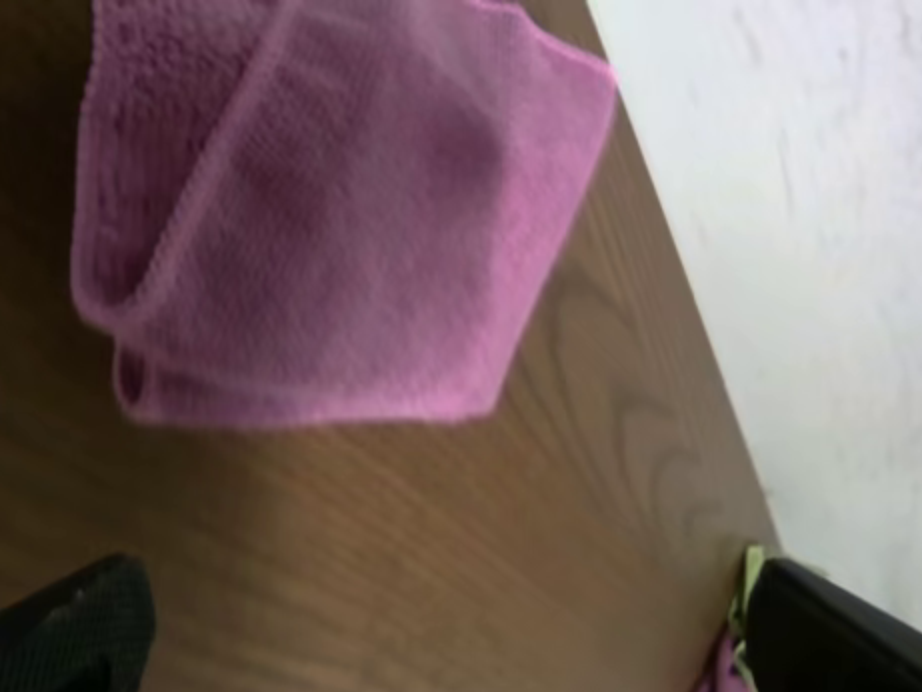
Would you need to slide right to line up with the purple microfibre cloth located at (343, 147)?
no
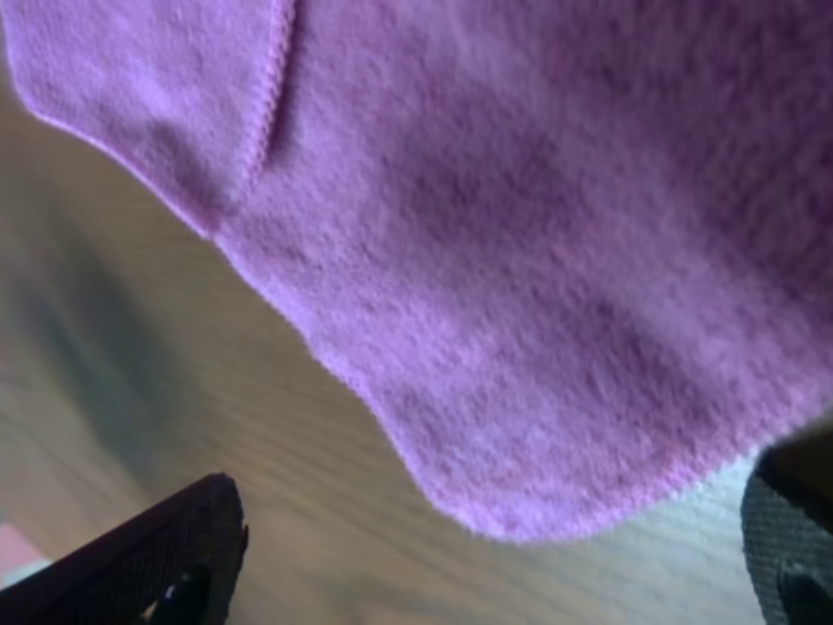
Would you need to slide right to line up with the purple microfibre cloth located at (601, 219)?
yes
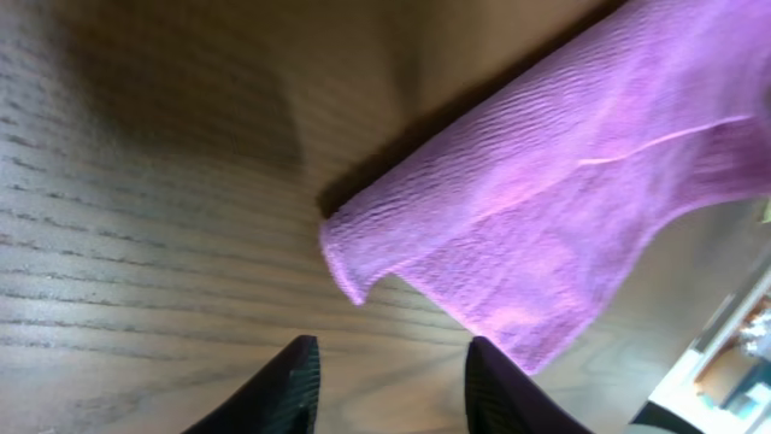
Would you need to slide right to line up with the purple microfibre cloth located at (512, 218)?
yes
